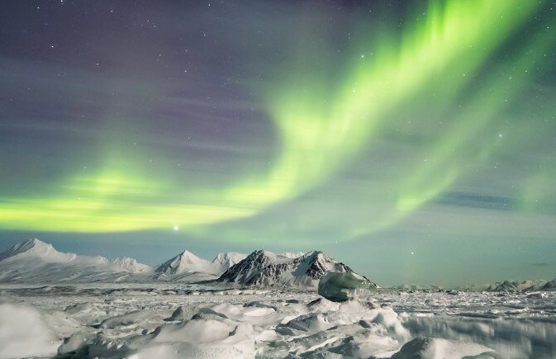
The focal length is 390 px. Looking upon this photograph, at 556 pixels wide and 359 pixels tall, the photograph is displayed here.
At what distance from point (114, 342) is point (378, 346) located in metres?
7.24

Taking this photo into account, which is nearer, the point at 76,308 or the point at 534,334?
the point at 534,334

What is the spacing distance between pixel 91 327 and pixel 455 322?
12603 millimetres

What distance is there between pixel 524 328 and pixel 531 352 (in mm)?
726

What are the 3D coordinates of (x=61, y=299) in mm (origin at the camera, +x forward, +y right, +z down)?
(51168, -24827, 14881)

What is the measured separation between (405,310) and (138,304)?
22054mm

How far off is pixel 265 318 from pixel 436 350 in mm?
9908

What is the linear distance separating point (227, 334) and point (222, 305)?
179 inches

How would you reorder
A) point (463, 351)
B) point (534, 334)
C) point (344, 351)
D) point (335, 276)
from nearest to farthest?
1. point (463, 351)
2. point (534, 334)
3. point (344, 351)
4. point (335, 276)

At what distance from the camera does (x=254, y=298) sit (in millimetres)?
51508

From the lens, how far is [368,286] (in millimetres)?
49251

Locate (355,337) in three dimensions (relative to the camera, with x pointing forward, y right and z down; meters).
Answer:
(11.46, 2.50, 4.89)

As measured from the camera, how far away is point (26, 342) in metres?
11.9

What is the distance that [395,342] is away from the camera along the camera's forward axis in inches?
444

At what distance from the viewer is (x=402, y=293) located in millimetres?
56757

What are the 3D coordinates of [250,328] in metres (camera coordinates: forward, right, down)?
(12.78, -0.66, 4.96)

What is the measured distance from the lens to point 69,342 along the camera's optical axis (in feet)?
38.7

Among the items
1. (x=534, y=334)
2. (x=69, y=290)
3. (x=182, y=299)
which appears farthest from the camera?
(x=69, y=290)

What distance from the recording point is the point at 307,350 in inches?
439

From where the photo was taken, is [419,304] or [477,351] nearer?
[477,351]

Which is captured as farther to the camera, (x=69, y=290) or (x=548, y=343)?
(x=69, y=290)

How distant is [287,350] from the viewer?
11466mm

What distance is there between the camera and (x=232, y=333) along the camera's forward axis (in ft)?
39.5
